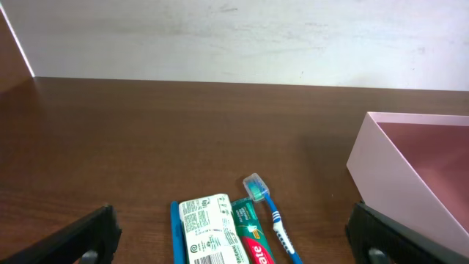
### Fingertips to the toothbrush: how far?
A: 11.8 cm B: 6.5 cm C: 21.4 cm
C

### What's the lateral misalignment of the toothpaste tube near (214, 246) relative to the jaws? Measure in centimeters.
Left by 1.9 cm

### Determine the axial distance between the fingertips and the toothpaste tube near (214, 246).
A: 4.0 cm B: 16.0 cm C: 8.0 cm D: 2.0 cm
C

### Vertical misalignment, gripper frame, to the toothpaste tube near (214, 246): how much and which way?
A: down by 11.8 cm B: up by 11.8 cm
A

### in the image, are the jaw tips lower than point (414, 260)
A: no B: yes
A

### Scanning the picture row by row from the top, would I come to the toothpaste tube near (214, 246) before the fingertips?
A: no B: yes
A

